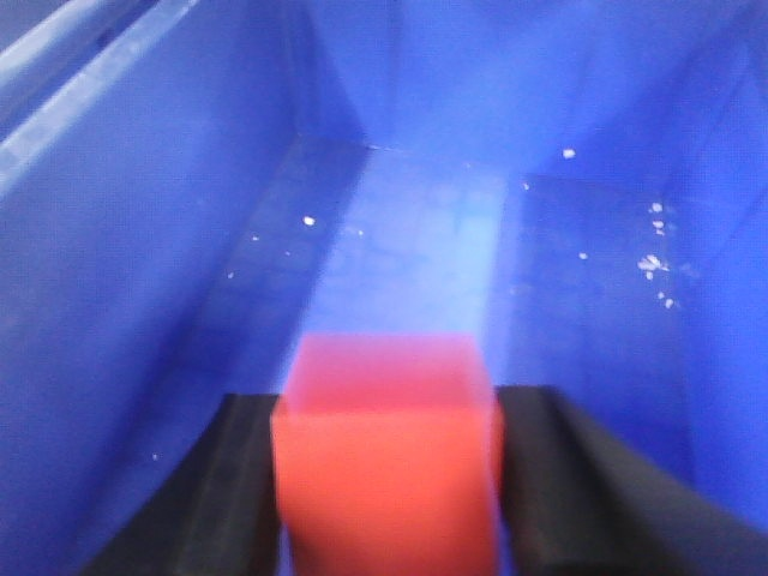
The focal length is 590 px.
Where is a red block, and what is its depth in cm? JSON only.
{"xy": [388, 425], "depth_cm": 9.0}
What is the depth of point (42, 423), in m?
0.258
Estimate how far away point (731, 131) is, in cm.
37.2
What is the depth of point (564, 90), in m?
0.437
